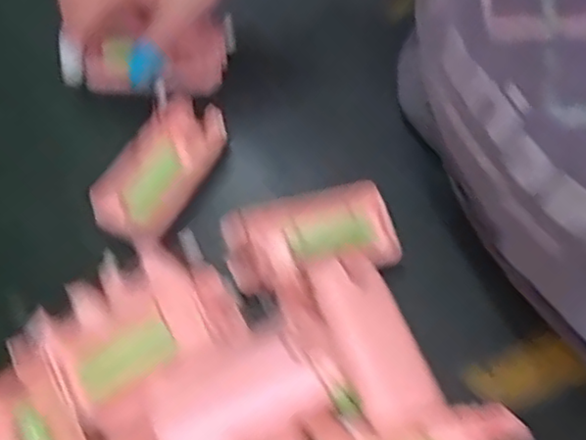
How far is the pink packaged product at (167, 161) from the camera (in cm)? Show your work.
Opposite edges: (214, 105), (109, 233)
True size ≈ 10.5 cm
Size in the image = √((214 - 109)² + (233 - 105)²) = 166 px
Focal length ≈ 660 px
Depth = focal length · true size / size in the image = 660 · 10.5 / 166 = 41.7 cm
